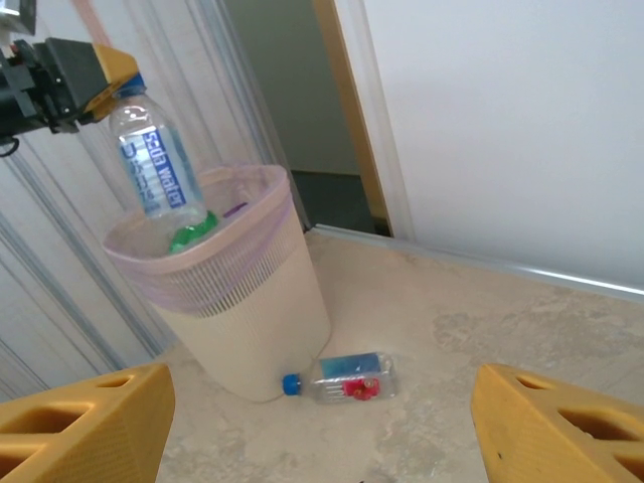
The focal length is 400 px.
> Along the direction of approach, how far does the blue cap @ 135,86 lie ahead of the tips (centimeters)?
33.4
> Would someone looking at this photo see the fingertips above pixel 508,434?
yes
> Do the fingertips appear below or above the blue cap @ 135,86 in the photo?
below
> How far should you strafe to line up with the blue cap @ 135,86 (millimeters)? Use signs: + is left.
+183
